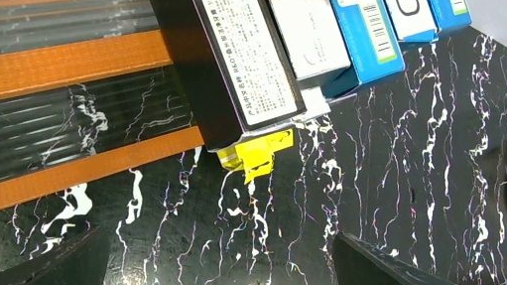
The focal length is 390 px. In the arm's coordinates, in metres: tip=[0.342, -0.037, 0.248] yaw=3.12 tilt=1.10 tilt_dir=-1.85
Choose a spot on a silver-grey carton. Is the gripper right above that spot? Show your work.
Silver-grey carton: at (301, 24)
Spot straight below the gripper: (111, 250)
Offset right in the image ≈ 0.067 m
Offset up in the image ≈ 0.132 m
Image right, in the arm's axes = (cos(yaw), sin(yaw)) = (cos(3.12), sin(3.12)) = (-1.000, 0.022)
Image up, in the arm's axes = (-sin(yaw), cos(yaw)) = (-0.022, -1.000)
Move = offset right * image right + offset up * image up = 0.067 * (-1.000, 0.022) + 0.132 * (-0.022, -1.000) = (-0.070, -0.131) m
Goal = tip + move = (0.342, -0.037) + (-0.070, -0.131) = (0.272, -0.168) m
Length of the move = sqrt((-0.070)^2 + (-0.131)^2) = 0.149 m
Lined up (within 0.02 m)? 0.149 >= 0.02, so no
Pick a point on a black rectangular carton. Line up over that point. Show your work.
Black rectangular carton: at (206, 39)
Spot straight below the gripper: (111, 250)
Offset right in the image ≈ 0.008 m
Offset up in the image ≈ 0.107 m
Image right, in the arm's axes = (cos(yaw), sin(yaw)) = (cos(3.12), sin(3.12)) = (-1.000, 0.022)
Image up, in the arm's axes = (-sin(yaw), cos(yaw)) = (-0.022, -1.000)
Move = offset right * image right + offset up * image up = 0.008 * (-1.000, 0.022) + 0.107 * (-0.022, -1.000) = (-0.010, -0.107) m
Goal = tip + move = (0.342, -0.037) + (-0.010, -0.107) = (0.332, -0.144) m
Length of the move = sqrt((-0.010)^2 + (-0.107)^2) = 0.107 m
Lined up already (within 0.02 m)? 0.107 >= 0.02, so no
